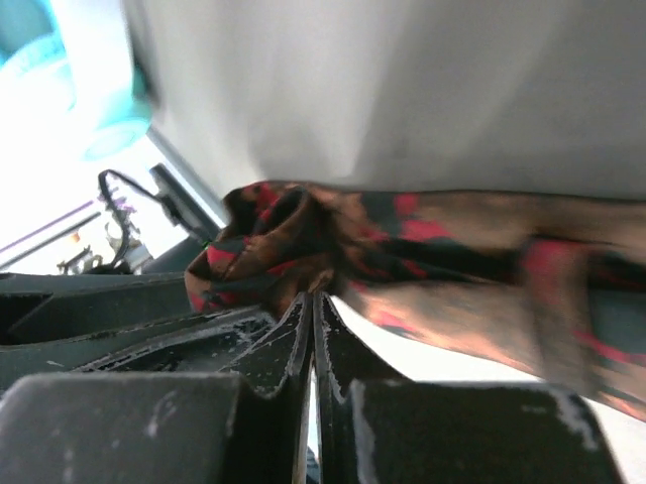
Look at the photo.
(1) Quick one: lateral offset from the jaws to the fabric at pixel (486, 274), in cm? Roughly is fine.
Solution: 5 to the right
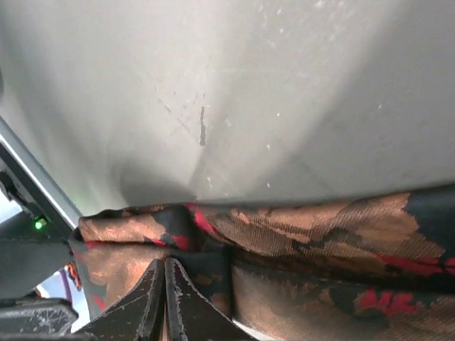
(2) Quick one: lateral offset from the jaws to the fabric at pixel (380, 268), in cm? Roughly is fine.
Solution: 5 to the right
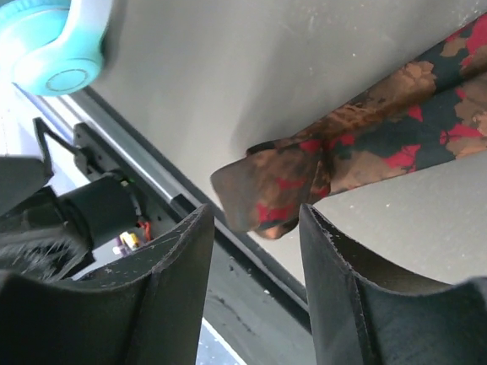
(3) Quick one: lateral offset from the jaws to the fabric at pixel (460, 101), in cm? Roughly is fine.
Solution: 9 to the right
